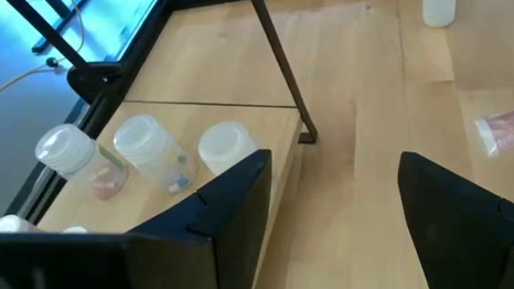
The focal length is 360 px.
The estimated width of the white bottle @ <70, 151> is 33mm.
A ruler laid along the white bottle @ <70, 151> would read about 67mm.
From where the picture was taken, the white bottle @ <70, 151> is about 256mm away.
